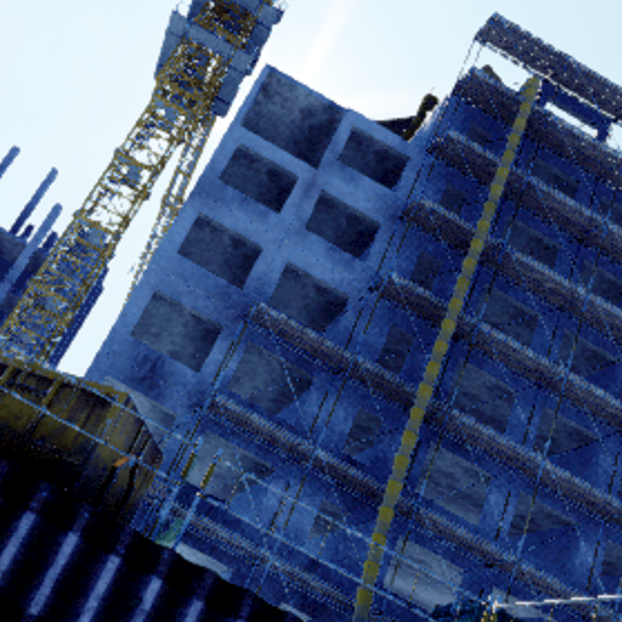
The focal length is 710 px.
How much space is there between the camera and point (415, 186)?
33592 mm

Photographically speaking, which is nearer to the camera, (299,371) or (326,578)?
(326,578)

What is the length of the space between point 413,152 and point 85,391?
27.6 metres

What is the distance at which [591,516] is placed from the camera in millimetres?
29520

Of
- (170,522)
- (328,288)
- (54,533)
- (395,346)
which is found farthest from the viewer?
(395,346)

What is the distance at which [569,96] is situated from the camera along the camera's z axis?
1577 inches

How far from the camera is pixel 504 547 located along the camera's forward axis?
27636 millimetres

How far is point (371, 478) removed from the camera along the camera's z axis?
970 inches

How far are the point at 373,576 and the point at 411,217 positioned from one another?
1460cm

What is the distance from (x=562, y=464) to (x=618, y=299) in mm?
8842

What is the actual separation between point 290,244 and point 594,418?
14.5 meters

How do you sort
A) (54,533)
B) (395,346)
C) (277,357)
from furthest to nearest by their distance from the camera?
(395,346) > (277,357) > (54,533)

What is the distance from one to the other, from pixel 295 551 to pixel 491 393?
12.6 m

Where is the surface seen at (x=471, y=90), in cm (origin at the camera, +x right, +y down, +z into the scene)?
(685, -976, 3631)

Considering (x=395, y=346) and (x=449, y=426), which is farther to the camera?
(x=395, y=346)

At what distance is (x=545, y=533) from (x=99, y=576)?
2854 cm

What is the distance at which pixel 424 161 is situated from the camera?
113 feet

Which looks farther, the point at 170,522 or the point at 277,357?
the point at 277,357

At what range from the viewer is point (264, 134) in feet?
119

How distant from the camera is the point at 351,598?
73.8ft

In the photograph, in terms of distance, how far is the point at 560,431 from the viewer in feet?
109

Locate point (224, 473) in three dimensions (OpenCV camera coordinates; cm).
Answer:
(-368, 685, 2912)

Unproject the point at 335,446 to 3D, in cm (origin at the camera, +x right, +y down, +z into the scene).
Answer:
(78, 510, 2655)
